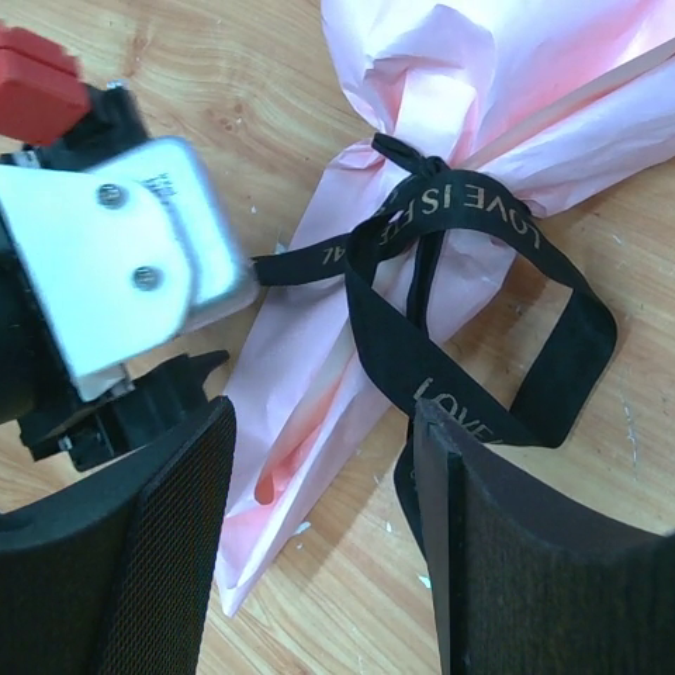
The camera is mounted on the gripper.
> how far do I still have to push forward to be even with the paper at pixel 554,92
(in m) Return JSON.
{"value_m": 0.111}
